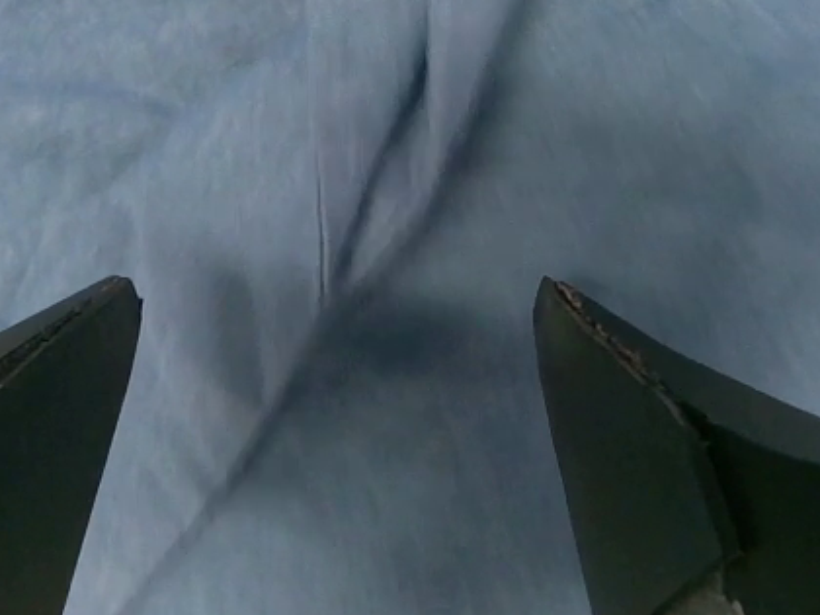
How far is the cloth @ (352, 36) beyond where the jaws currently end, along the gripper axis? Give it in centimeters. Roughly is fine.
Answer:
7 cm
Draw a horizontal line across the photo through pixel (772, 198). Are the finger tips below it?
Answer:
yes
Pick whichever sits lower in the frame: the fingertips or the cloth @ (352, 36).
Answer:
the fingertips
